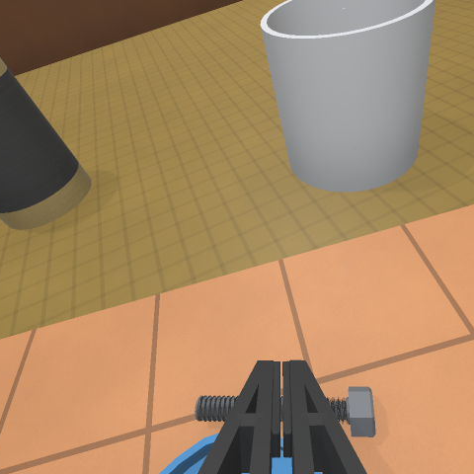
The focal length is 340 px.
- Give the two-axis move, ignoring depth, that centers the gripper on the bolt. Measure in m. Number only. Positive means right and up.
= 0.020, -0.014
- Does the mug lie left or right of the jaws?
= right
- Point <404, 101> sideways from the fingers: how far in m? Number only. Use signs: + is right.
= 0.056
- Exercise: find the lateral displacement from the fingertips to point <69, 206>. Measure in m. Number only. Use signs: + is right.
= -0.138
- how much further forward from the fingertips to point <404, 101>
Measure in m. Number only.
= 0.080
